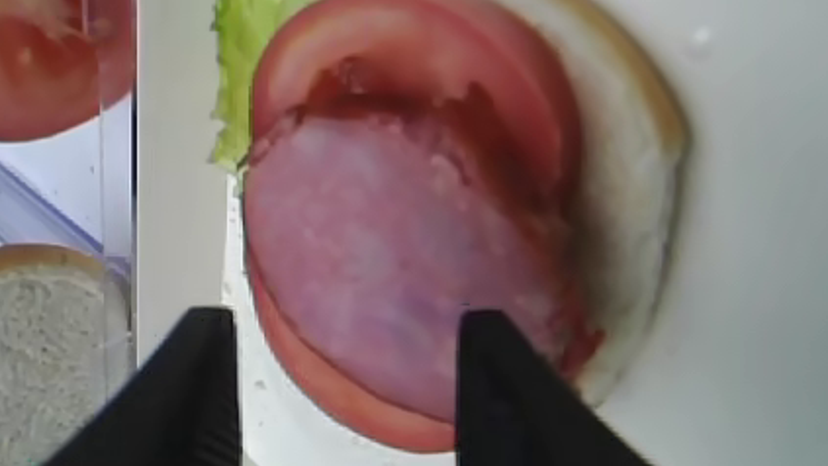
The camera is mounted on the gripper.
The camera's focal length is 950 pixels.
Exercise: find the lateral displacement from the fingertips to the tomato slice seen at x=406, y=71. Probably 10 millimetres right.
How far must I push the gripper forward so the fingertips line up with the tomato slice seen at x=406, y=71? Around 53 millimetres to go.
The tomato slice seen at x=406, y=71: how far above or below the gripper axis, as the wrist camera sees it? Target offset 23 millimetres up.
